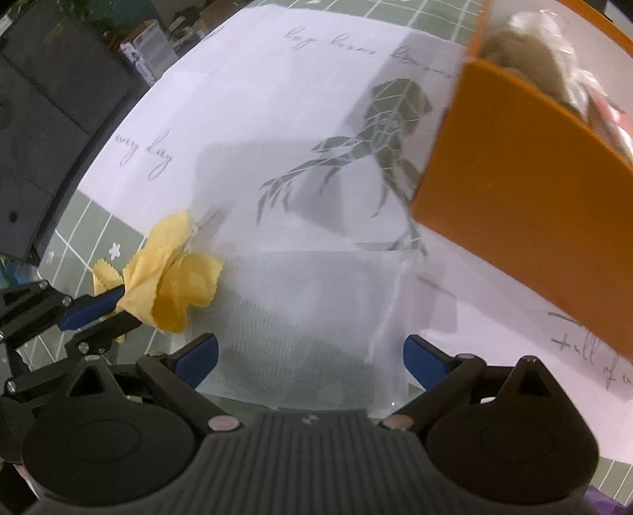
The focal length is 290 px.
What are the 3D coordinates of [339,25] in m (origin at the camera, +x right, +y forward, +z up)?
(0.027, 0.217, 0.233)

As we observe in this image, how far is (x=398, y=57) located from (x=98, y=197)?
28.6cm

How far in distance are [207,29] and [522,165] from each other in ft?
5.922

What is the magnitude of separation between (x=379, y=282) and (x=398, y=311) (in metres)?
0.019

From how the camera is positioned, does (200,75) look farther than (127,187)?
Yes

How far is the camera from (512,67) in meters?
0.084

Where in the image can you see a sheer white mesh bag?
(317, 317)

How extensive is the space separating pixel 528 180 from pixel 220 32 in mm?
334

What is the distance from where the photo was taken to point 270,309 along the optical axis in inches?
6.40

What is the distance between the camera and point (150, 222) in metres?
0.190

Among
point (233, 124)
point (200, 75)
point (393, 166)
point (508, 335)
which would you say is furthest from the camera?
point (200, 75)

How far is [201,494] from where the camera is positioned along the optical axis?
0.034 meters

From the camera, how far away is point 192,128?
206mm

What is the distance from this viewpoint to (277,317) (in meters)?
0.161

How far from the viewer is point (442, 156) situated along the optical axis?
0.101m

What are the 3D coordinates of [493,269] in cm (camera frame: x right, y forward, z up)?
(10.5, 14.9, -0.2)

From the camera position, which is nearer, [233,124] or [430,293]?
[430,293]

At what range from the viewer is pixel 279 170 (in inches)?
7.19
